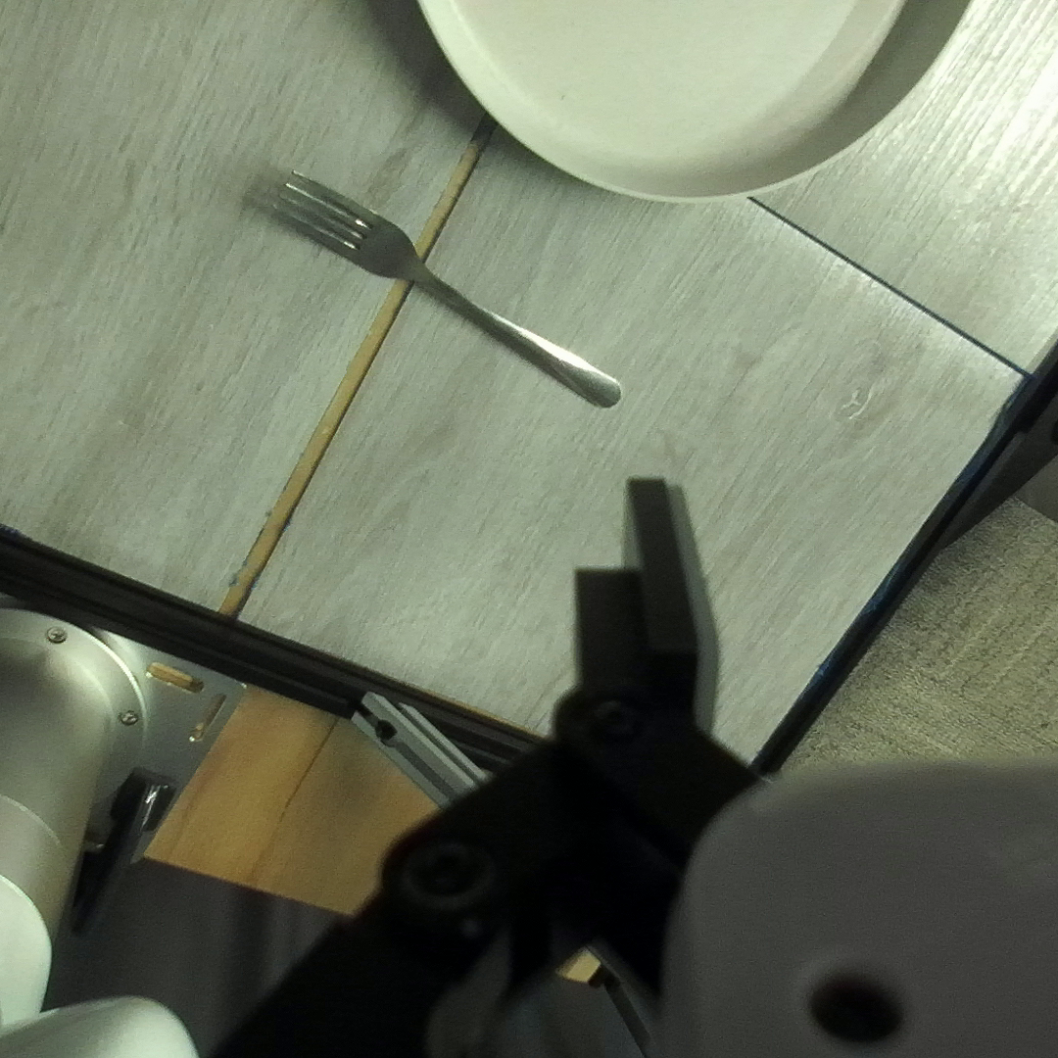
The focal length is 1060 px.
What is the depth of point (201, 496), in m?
0.49
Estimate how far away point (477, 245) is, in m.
0.47
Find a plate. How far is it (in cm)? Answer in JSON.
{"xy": [688, 101], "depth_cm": 45.9}
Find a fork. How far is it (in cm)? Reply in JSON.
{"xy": [355, 233], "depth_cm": 45.8}
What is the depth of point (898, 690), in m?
1.59
